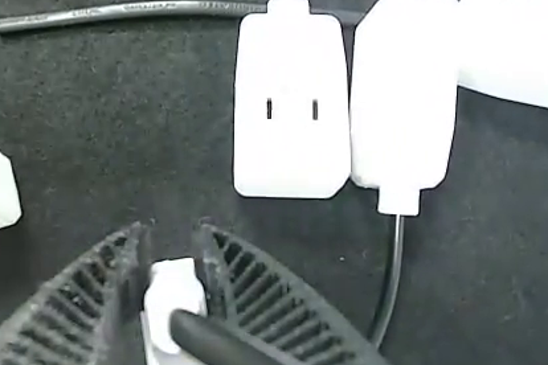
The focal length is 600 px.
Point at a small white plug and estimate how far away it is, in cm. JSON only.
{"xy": [293, 119], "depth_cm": 15.5}
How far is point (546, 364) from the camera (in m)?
0.16
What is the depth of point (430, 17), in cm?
15.1
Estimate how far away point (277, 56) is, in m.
0.16
